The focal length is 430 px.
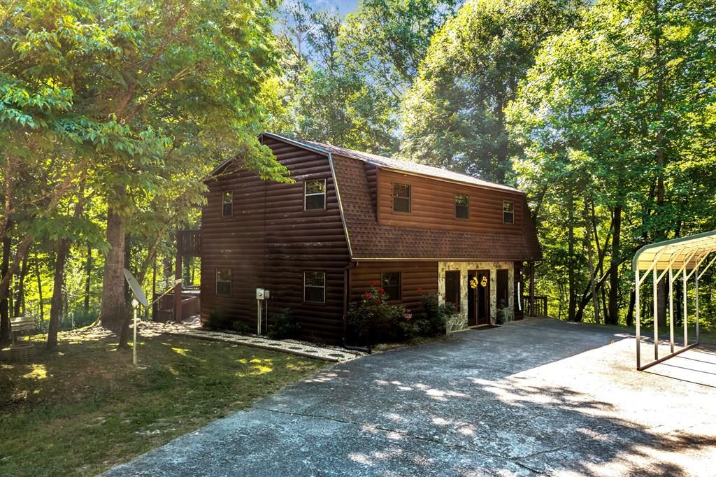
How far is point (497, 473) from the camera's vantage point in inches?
197

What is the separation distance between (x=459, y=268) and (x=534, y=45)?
19.5 metres

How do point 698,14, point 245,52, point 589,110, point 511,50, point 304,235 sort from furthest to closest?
point 511,50, point 589,110, point 698,14, point 304,235, point 245,52

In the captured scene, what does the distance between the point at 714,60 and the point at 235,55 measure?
56.9 feet

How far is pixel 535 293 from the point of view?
3309 centimetres

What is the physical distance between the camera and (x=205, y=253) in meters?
17.0

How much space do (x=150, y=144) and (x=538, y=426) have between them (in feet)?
27.9

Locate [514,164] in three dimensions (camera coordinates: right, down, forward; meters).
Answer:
(8.17, -3.88, 22.22)

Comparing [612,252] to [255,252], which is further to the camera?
[612,252]

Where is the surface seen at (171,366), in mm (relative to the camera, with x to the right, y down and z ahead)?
(-4467, 3076, 10234)

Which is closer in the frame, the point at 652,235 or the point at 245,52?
the point at 245,52

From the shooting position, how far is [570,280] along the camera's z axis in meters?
25.0

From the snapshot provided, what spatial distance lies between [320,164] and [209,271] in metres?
6.78

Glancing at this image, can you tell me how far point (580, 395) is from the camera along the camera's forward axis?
807cm

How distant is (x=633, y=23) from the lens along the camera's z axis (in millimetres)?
18312

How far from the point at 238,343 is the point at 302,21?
33797 millimetres

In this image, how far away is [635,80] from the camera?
63.3 ft

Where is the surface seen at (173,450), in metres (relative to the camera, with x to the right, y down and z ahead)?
(-2.45, 2.80, 5.66)

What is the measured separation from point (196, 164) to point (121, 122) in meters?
4.61

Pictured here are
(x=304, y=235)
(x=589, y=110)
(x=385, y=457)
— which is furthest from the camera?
(x=589, y=110)

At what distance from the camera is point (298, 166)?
566 inches

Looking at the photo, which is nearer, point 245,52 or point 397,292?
point 245,52

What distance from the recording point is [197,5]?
29.0ft
